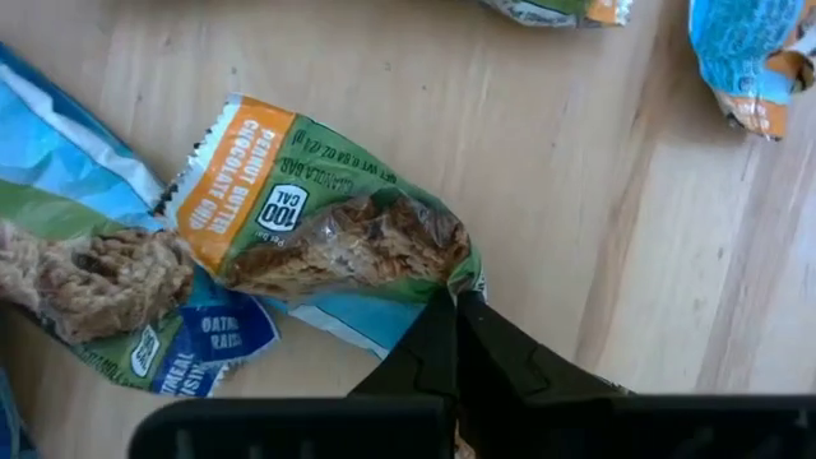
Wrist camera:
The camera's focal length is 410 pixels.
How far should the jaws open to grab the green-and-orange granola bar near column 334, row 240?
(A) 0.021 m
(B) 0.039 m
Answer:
(B)
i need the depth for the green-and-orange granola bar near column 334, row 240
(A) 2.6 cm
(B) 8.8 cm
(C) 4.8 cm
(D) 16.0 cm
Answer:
(B)
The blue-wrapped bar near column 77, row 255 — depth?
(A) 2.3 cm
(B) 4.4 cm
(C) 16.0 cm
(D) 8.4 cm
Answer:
(D)
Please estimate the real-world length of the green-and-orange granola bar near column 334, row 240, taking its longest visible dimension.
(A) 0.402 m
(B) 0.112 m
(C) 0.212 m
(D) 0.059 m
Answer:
(D)
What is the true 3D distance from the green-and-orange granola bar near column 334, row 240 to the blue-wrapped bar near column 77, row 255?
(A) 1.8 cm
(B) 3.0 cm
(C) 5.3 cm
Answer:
(C)
